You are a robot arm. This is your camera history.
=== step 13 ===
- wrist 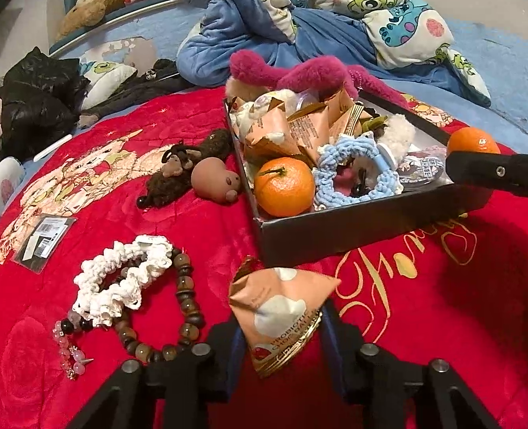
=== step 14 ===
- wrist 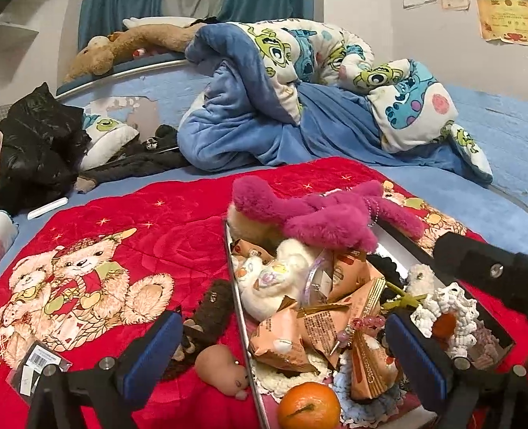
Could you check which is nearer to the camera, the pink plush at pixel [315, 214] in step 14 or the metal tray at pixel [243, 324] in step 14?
metal tray
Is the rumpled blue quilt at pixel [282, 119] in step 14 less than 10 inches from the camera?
No
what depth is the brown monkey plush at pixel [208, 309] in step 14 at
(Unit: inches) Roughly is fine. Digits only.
8
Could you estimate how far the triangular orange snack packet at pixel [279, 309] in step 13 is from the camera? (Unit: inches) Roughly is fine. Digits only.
3
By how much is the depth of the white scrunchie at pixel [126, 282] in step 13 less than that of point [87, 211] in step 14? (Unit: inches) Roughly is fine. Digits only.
14
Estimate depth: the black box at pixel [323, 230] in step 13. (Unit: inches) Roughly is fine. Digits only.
5
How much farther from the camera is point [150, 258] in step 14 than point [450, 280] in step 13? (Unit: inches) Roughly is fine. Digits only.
8
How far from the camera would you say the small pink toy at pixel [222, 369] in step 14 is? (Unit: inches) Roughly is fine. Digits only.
6
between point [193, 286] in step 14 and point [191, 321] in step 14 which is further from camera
point [193, 286] in step 14
